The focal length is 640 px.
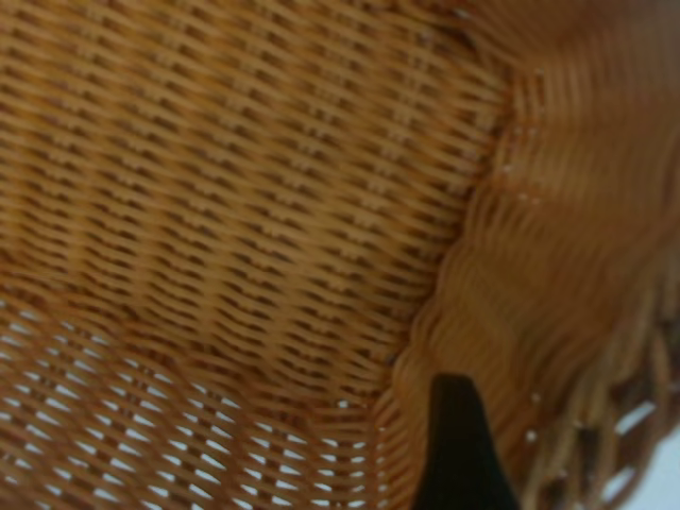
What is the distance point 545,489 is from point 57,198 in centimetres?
16.7

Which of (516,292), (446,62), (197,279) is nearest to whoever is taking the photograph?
(516,292)

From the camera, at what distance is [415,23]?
18.1cm

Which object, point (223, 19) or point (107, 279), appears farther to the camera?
point (107, 279)

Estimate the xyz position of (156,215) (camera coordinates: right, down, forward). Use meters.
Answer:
(-0.057, -0.014, 0.206)

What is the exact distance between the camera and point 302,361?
0.21m

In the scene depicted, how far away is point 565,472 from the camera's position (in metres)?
0.12

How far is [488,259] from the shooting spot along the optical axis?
0.592 ft

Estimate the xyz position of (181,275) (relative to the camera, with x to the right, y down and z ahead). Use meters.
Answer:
(-0.050, 0.005, 0.211)

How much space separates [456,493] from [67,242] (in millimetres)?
169

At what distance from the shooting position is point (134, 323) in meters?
0.22

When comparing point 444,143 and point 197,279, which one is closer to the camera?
point 444,143

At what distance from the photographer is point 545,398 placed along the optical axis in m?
0.13

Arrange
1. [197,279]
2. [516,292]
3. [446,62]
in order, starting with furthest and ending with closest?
[197,279]
[446,62]
[516,292]

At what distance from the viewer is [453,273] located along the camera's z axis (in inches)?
7.64

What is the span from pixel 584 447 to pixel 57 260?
0.560 feet

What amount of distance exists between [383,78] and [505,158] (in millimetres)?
42

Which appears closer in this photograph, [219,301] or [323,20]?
[323,20]

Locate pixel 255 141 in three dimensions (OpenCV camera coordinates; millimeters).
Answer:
(-24, -36, 196)

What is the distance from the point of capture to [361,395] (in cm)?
21.8

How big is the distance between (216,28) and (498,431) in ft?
0.44

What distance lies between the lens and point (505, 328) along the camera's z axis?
0.507 ft
